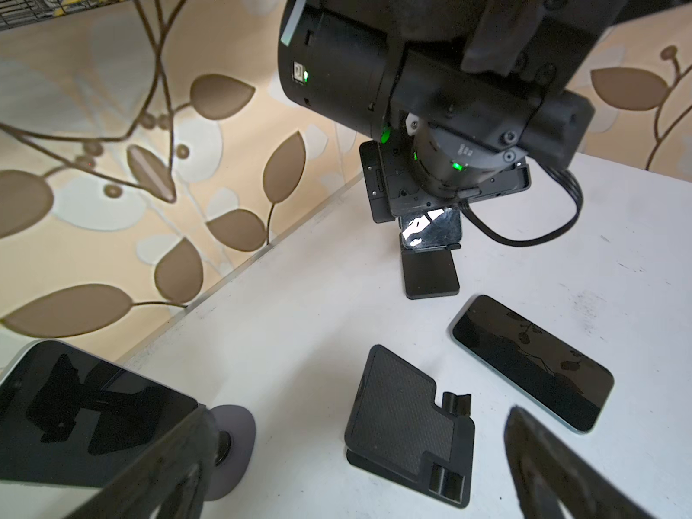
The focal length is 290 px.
What depth would a depth sensor at the camera report for the surface at column 98, row 257? Use inches.
Approximately 14.8 in.
How much is the distance from the surface at column 104, row 135 to the surface at column 58, row 418? Use inches.
About 10.6 in.
Estimate how far from the lens the surface at column 123, row 104 is. Use inches.
It's 13.0 in away.
Tell me how far into the scene the surface at column 104, row 135 sits, measured from the camera. Use inches.
13.0 in or so.
farther from camera: the surface at column 280, row 310 or the surface at column 58, row 418?
That would be the surface at column 280, row 310.
For my depth test, please say which of the surface at column 668, row 223 and the surface at column 601, row 167 is the farther object.
The surface at column 601, row 167 is the farther one.
